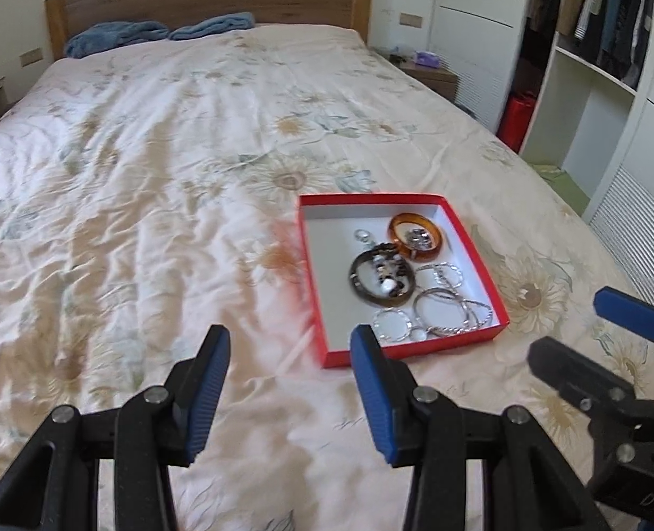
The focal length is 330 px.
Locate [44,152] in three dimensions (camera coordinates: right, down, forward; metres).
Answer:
(-0.640, -0.254, 0.502)

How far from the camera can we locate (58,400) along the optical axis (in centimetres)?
21.4

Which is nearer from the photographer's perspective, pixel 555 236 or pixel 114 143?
pixel 555 236

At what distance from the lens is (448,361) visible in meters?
0.305

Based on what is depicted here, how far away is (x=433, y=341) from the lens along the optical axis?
289 mm

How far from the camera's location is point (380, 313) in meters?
0.341

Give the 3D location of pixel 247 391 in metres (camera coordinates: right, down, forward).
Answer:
(-0.067, 0.111, 0.264)

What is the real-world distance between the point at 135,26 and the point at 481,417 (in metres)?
1.715

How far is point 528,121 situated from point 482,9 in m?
0.666

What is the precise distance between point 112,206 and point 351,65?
1025 mm

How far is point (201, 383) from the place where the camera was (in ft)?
0.273

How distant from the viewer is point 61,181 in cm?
42.0

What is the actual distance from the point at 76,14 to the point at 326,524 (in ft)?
7.054

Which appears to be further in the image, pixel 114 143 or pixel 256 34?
pixel 256 34

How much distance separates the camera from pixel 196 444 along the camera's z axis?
6.9 centimetres

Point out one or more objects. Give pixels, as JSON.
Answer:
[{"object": "red box", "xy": [312, 262]}, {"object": "amber bangle", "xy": [418, 238]}]

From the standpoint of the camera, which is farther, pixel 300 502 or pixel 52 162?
pixel 52 162

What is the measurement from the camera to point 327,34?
4.002ft
